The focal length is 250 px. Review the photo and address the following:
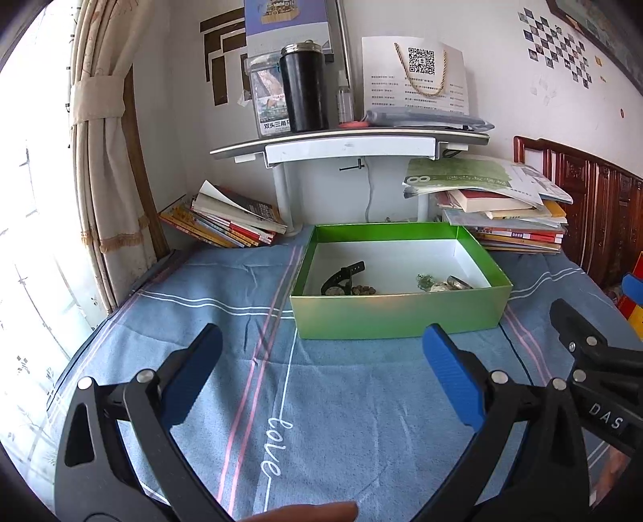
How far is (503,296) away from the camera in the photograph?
23.9cm

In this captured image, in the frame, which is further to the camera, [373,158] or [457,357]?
[373,158]

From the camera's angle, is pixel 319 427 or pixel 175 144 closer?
pixel 319 427

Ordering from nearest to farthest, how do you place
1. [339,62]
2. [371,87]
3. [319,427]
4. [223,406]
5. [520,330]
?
[319,427]
[223,406]
[520,330]
[371,87]
[339,62]

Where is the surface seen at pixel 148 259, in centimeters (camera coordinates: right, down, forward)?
(-39.5, 1.0, 46.5)

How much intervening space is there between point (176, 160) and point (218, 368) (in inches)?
23.10

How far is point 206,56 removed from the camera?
1.503ft

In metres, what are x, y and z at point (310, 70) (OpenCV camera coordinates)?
(-0.016, -0.287, 0.306)

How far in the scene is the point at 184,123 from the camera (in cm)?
55.5

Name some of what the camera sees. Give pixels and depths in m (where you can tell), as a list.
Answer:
- blue cloth (342, 401): 0.221 m
- black watch (342, 276)
- green box (397, 317): 0.268 m

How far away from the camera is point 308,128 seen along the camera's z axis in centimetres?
35.2

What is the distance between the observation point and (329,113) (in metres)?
0.410

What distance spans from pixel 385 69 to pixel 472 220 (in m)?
0.340

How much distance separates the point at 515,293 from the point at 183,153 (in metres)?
0.855

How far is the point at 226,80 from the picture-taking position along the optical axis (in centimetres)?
49.7

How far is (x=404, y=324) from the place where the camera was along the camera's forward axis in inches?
10.76

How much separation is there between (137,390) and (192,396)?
24mm

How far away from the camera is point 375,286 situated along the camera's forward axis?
0.385 meters
